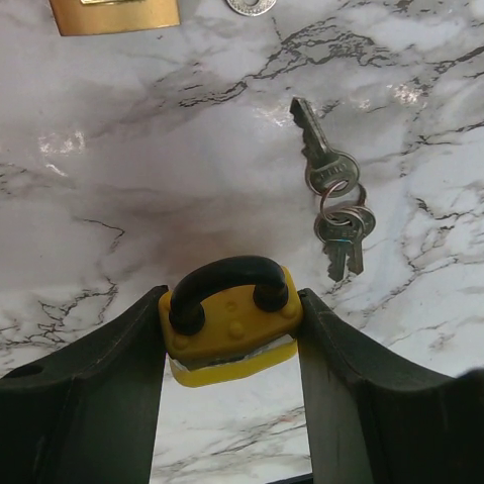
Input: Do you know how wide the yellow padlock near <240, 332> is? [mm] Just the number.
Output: 44
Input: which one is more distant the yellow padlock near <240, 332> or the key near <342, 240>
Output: key
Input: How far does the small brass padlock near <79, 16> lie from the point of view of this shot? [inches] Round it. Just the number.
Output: 4
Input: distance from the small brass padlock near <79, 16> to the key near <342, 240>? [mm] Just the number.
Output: 120
